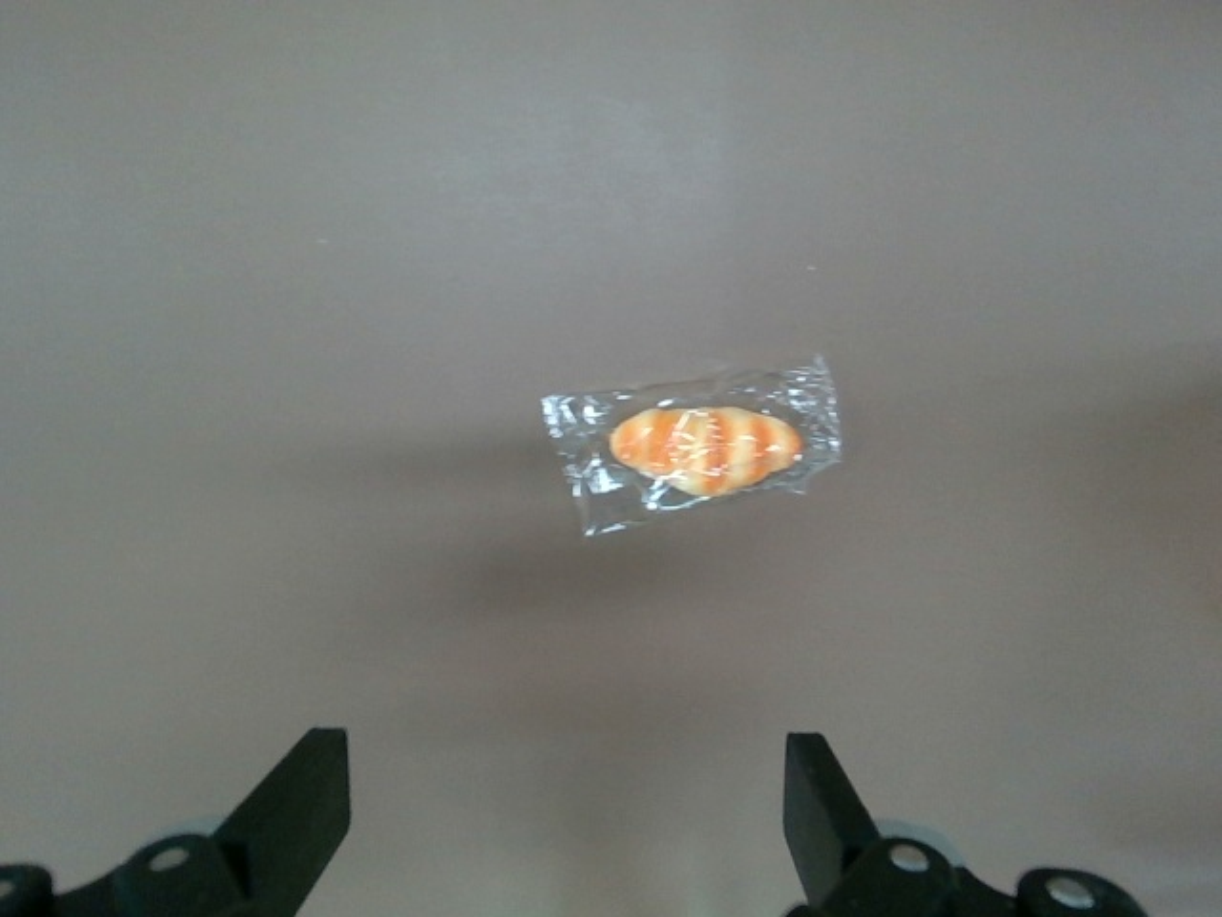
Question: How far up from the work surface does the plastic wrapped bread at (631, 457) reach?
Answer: 3.5 cm.

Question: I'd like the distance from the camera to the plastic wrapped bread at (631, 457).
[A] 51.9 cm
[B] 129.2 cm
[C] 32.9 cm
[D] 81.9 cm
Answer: A

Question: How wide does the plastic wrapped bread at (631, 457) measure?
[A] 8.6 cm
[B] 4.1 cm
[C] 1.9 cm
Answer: A

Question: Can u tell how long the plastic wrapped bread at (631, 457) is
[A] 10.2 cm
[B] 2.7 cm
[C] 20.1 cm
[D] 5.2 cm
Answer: C

